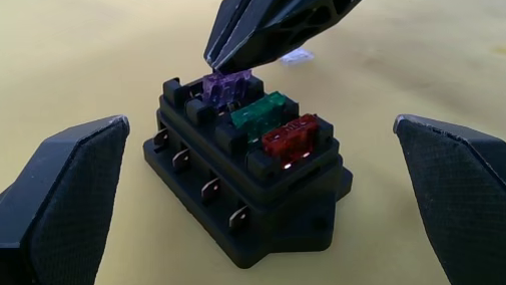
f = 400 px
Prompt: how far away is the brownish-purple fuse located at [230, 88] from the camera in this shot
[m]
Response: 0.142m

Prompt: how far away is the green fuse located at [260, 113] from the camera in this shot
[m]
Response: 0.128m

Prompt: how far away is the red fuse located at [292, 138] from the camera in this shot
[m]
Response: 0.122m

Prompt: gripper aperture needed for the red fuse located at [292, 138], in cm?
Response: 1.2cm

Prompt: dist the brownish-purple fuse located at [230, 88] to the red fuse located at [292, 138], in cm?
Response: 3.2cm

